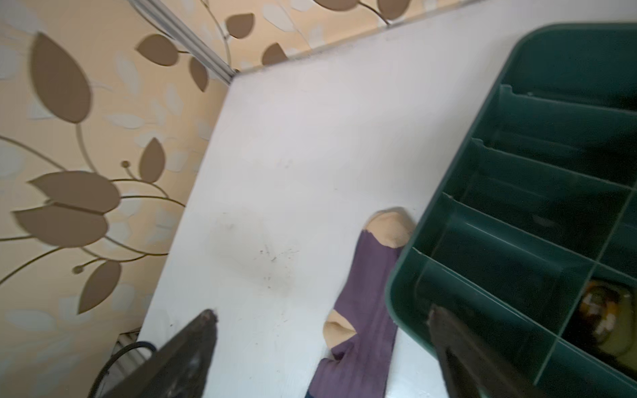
The range from the camera to point (585, 294) is seven inches.
Straight-line distance, point (471, 384) to point (585, 294): eight inches.
Point (471, 384) is at a depth of three inches.
The estimated depth of point (365, 195) from the camera is fourteen inches.
Of point (119, 231) and point (66, 141), the one sitting further away is point (119, 231).
Point (365, 195) lies at a distance from point (119, 231) of about twenty-three inches.
As far as I can tell, point (582, 192) is eight inches from the camera.
